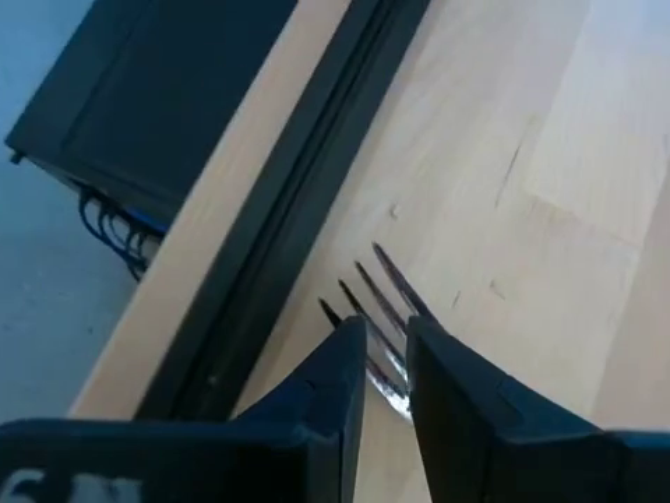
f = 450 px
How far ahead of the fingertips is the prongs located at x=371, y=285, measured along the gripper's pointing direction? Roughly is fine. Roughly 1 inch
How far is it from the fingertips to the black frame rail located at x=296, y=182? Roughly is fine. Roughly 2 inches
